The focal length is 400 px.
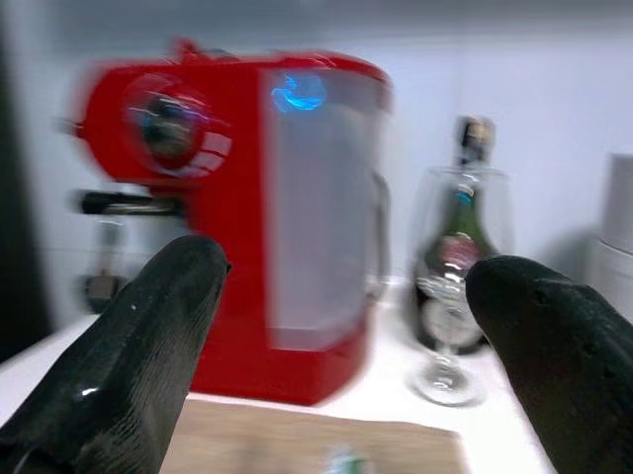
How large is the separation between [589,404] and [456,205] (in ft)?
1.214

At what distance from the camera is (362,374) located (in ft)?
1.344

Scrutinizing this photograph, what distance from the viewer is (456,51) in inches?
18.67

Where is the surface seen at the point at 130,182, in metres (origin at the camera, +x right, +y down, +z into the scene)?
(-0.149, -0.041, 0.322)

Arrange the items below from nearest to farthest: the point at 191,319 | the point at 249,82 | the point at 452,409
1. the point at 191,319
2. the point at 249,82
3. the point at 452,409

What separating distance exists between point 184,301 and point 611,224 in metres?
0.456

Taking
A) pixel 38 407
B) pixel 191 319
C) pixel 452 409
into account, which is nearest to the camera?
pixel 38 407

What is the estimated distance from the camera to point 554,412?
0.072m

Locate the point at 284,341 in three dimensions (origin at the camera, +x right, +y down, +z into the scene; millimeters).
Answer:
(-26, 92, 337)

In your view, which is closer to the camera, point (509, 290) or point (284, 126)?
point (509, 290)

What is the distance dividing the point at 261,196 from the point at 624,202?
349mm

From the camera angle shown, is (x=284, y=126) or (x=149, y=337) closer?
(x=149, y=337)

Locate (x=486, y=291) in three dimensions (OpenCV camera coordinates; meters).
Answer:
(0.040, 0.014, 0.094)

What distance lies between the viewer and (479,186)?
413 mm

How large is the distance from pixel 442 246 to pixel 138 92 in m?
0.314

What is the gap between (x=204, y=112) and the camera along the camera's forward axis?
29.7cm

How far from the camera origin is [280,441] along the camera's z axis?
0.311 m

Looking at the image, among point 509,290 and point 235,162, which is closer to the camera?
point 509,290

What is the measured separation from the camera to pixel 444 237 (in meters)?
0.418

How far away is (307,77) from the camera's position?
0.935 ft

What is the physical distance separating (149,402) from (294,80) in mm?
259

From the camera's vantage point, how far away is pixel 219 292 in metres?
0.099
